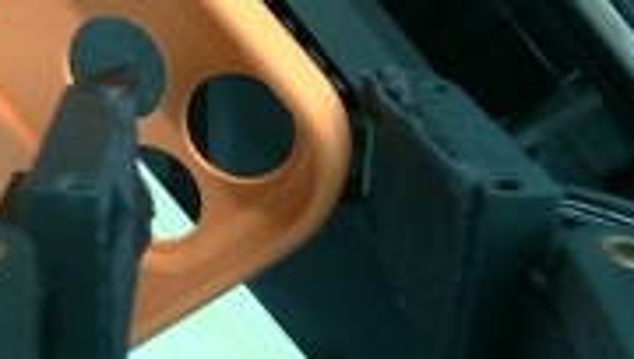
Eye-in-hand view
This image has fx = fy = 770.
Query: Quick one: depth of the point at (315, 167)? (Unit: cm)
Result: Around 8.5 centimetres.
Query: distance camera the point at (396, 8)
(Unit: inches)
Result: Around 71.5 inches.
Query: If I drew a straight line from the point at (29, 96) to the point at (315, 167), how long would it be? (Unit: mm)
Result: Around 42 millimetres.
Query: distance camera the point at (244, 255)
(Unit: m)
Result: Around 0.096 metres.
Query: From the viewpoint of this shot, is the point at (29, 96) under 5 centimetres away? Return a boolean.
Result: False
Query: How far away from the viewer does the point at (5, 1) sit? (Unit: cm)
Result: Around 9.2 centimetres.
